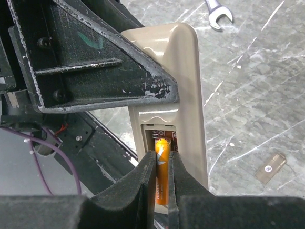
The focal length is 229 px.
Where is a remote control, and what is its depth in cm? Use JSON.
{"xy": [186, 79], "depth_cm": 12.5}
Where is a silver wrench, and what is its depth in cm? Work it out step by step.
Pixel: (216, 11)
Endpoints: (208, 16), (231, 12)
Apparent size = √((231 − 208)² + (16 − 12)²) = 23 px
True size ≈ 4.2 cm
Distance = focal length × true size ÷ apparent size = 229 × 4.2 ÷ 23 = 41.8 cm
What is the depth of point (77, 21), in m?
0.122
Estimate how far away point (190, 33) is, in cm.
11.9
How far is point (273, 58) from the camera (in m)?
0.403
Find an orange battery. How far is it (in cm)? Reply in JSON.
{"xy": [162, 179], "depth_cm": 9.4}
